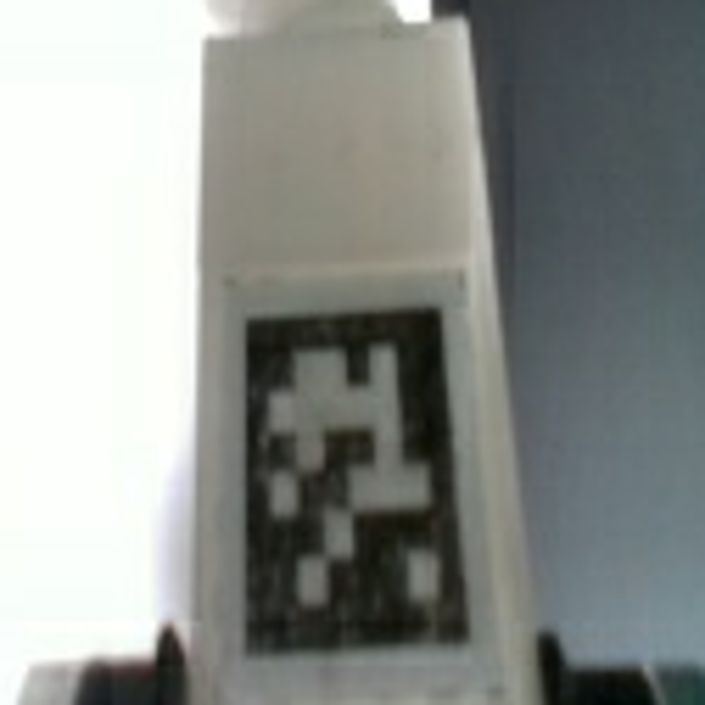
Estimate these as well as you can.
Measured from the camera, is the surface at (702,416) farther than the surface at (86,109)? Answer: yes
So how far away from us is the surface at (148,377) in this picture, in millimetres? A rough figure will do. Write numbers in words. Answer: two hundred thirty-six millimetres
Report the depth value at the surface at (159,19). Report lengths in millimetres. A rough figure will do. Write numbers in words. Answer: two hundred thirty millimetres
Checking: how far is the surface at (109,103) from my camera right now, in millimetres? A rough figure will do. Write numbers in words. Answer: two hundred twenty-eight millimetres
What's the depth to the surface at (19,304), in millimetres? A rough figure will do. Write numbers in words. Answer: two hundred twenty-six millimetres
Not the pixel distance, the real one: how far is the surface at (148,377) from the surface at (86,109), in millimetres? A rough figure will do. Write numbers in words. Answer: forty-three millimetres
